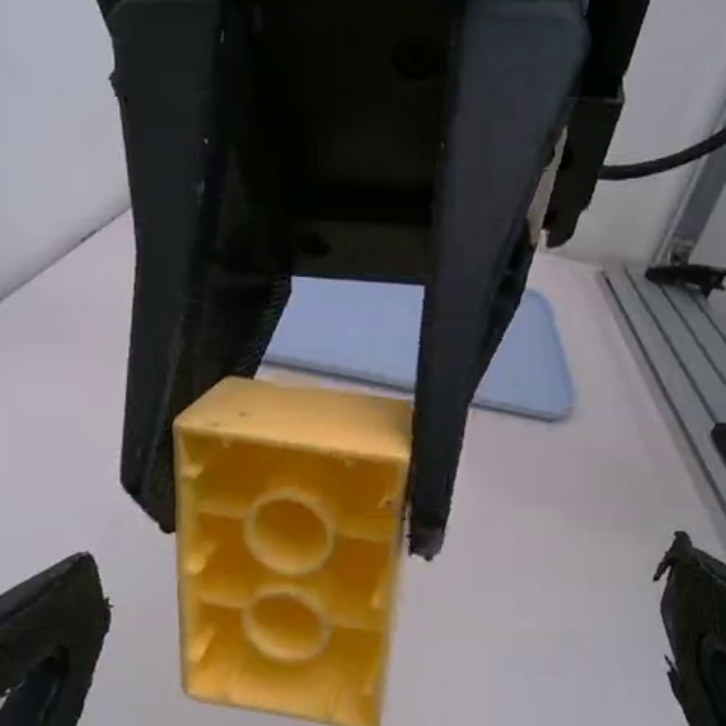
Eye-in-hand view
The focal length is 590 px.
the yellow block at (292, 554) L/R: Left
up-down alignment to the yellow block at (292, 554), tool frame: Up by 1.0 cm
